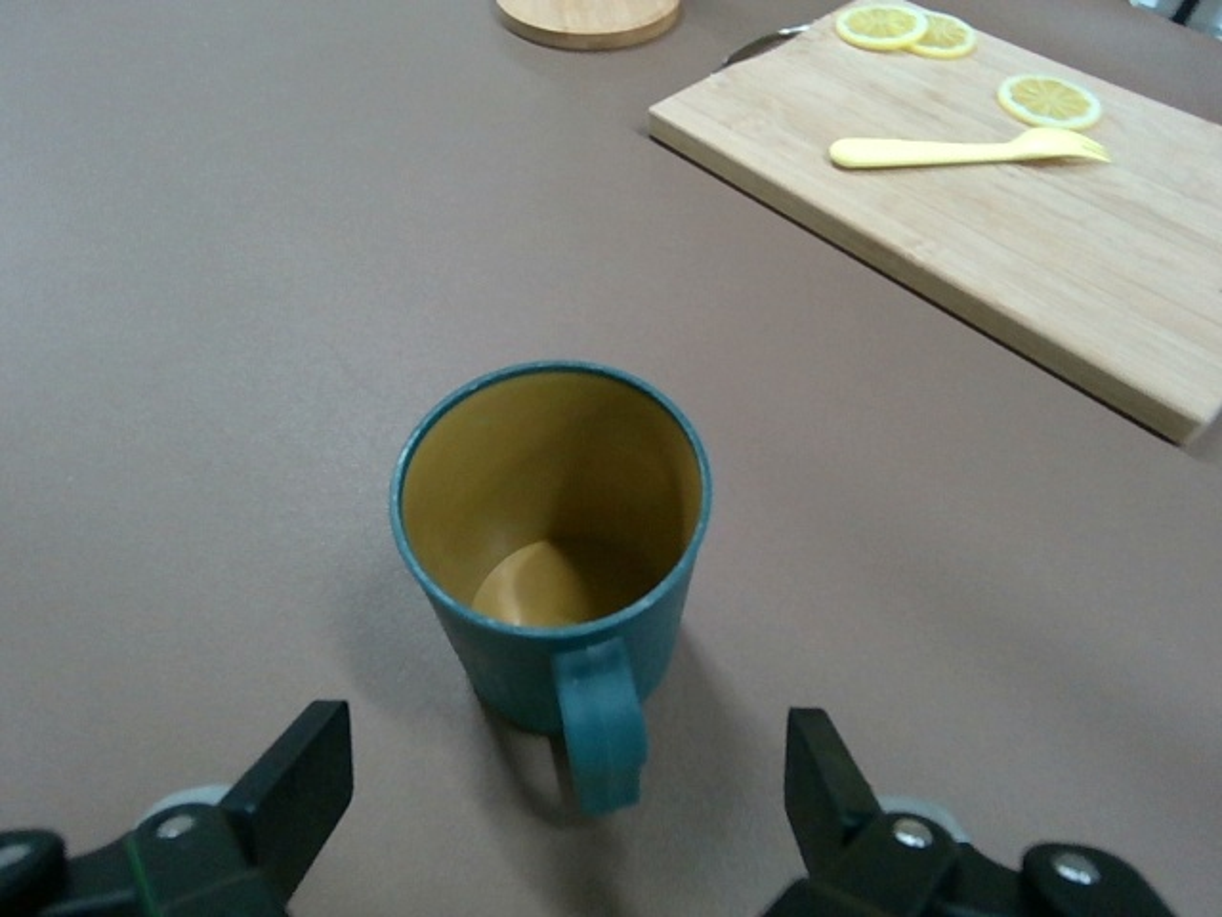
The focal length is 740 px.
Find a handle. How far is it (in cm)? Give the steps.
Pixel: (600, 705)
Opposite edges: (564, 733), (643, 719)
Apparent size = sqrt((643 - 564)^2 + (733 - 719)^2) = 80 px
Actual size ≈ 1.8 cm
Depth = focal length * actual size / apparent size = 740 * 1.8 / 80 = 16.6 cm
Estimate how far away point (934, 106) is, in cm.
44.3
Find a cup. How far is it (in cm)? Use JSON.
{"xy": [554, 486], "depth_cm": 25.8}
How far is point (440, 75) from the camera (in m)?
0.49
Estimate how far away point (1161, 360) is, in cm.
32.6
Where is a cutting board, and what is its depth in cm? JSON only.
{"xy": [1079, 262], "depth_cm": 36.2}
